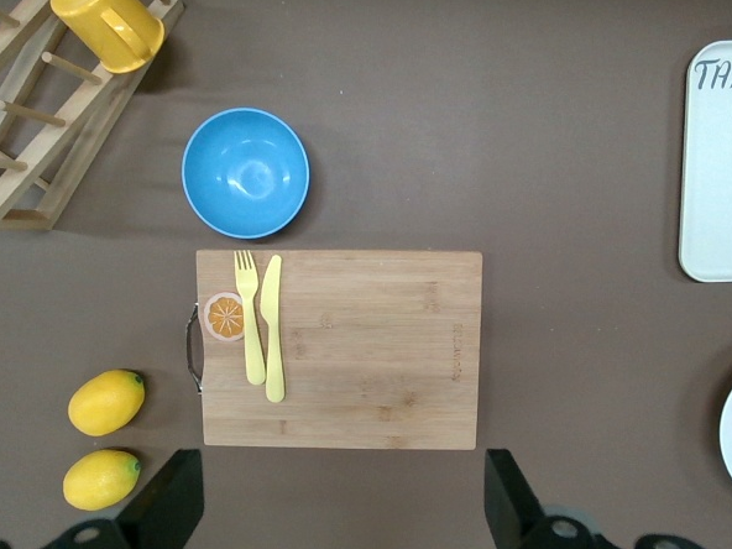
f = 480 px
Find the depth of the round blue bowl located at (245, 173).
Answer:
~542 mm.
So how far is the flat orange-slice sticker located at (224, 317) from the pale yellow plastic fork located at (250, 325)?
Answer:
~33 mm.
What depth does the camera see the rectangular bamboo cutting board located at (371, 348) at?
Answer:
~558 mm.
